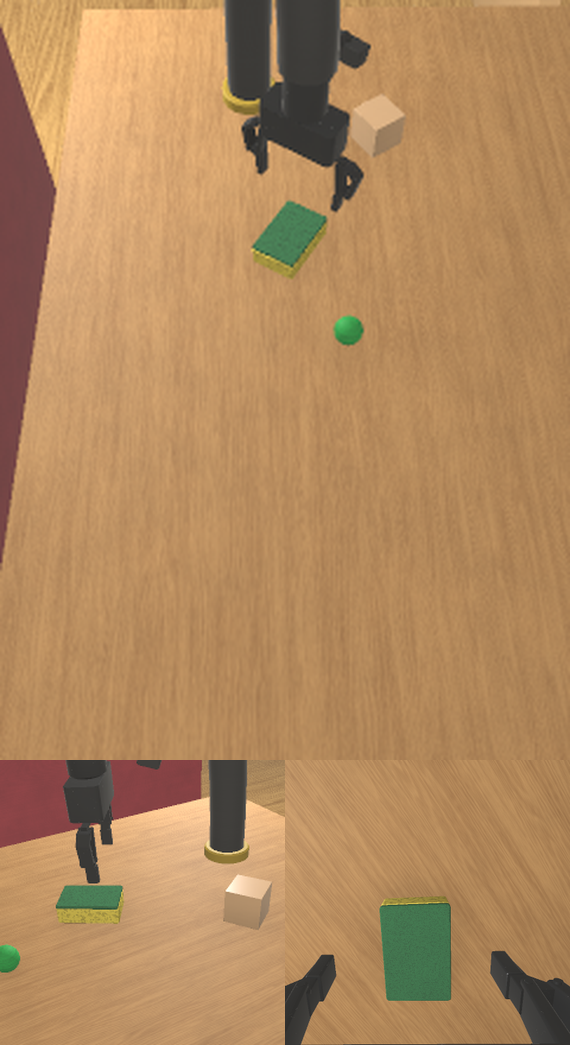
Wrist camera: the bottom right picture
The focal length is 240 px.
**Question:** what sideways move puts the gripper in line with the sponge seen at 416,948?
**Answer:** Estimate: 0.2 inches right.

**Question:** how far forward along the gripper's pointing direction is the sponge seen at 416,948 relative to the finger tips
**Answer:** Something like 2.5 inches.

